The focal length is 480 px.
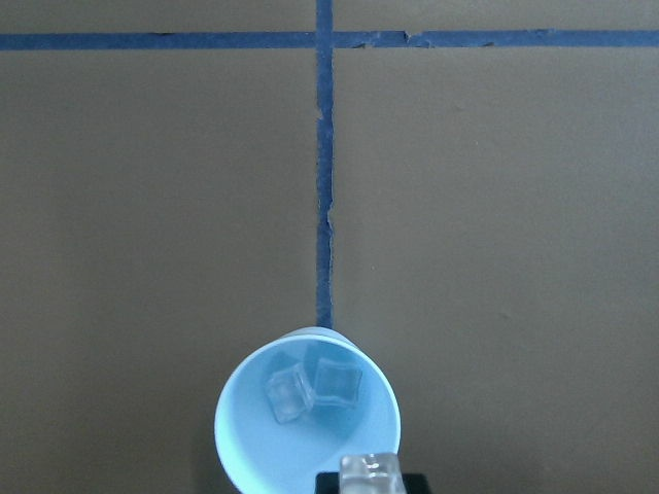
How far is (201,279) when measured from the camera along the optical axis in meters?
0.280

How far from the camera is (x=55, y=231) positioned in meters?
0.279

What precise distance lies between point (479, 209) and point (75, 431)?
27.1cm

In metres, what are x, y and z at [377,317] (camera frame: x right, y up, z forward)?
(0.027, -0.042, 0.280)

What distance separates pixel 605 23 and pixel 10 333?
0.396 metres

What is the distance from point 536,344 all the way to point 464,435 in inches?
2.70

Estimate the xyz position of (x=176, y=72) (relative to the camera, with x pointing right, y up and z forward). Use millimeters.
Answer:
(-90, 102, 279)

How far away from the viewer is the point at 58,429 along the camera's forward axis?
27.9cm

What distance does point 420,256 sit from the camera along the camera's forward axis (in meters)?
0.280

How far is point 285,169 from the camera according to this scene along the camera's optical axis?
28.0cm

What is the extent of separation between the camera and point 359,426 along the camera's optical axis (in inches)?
9.78

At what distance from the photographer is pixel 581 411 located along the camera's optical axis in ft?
0.919

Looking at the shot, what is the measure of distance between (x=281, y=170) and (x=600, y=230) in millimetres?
191

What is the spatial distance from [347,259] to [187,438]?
141 mm

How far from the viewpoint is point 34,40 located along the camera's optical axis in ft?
0.915

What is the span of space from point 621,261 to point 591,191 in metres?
0.045

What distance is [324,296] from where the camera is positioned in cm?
28.0

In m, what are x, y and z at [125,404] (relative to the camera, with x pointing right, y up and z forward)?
(-0.121, -0.094, 0.280)
